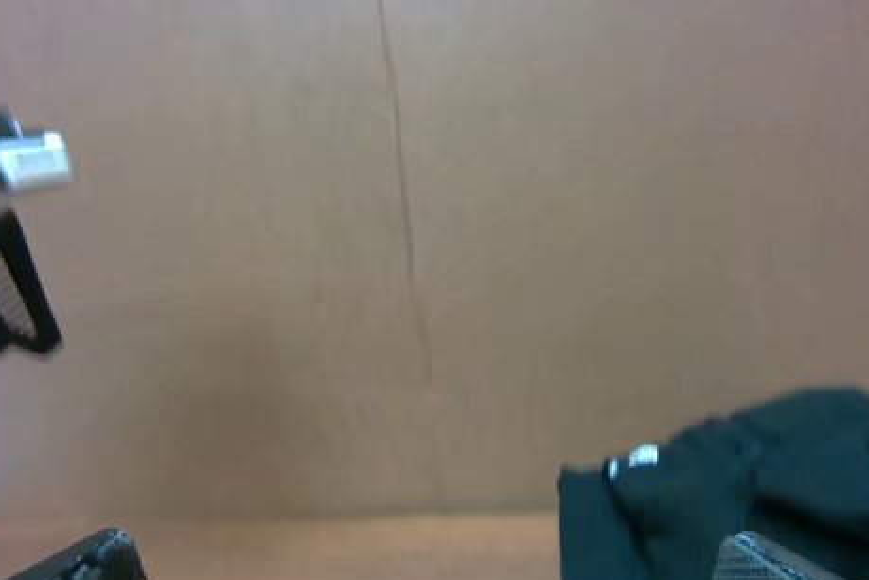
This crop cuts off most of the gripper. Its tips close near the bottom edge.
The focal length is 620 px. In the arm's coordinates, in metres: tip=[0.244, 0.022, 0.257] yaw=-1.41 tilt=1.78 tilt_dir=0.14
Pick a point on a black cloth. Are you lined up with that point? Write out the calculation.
Black cloth: pixel (807, 471)
Spot straight below the gripper: below the image
Error right in the image ≈ 0.197 m
Error up in the image ≈ 0.227 m
Image right, in the arm's axes = (cos(yaw), sin(yaw)) = (cos(-1.41), sin(-1.41)) = (0.160, -0.987)
Image up, in the arm's axes = (-sin(yaw), cos(yaw)) = (0.987, 0.160)
Move = error right · image right + error up · image up = 0.197 · (0.160, -0.987) + 0.227 · (0.987, 0.160) = (0.256, -0.158) m
New position = tip + move = (0.244, 0.022) + (0.256, -0.158) = (0.500, -0.136) m
Distance to move = √(0.256² + (-0.158)²) = 0.301 m
Lined up (within 0.02 m)? 0.301 ≥ 0.02, so no
